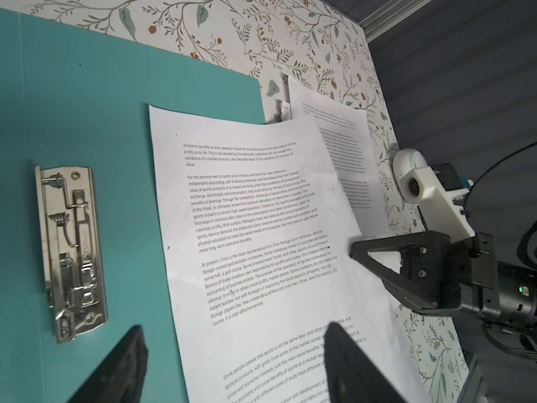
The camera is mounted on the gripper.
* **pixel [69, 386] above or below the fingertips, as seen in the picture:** Below.
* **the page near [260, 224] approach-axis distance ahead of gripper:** 6.9 inches.
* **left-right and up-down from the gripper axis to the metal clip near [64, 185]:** Left by 4.3 inches, then up by 0.1 inches.
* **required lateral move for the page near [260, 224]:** Right.
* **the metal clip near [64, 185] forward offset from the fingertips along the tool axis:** 4.0 inches.
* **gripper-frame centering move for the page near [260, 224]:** Right by 1.2 inches, then down by 3.1 inches.
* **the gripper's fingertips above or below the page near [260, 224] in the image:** Below.
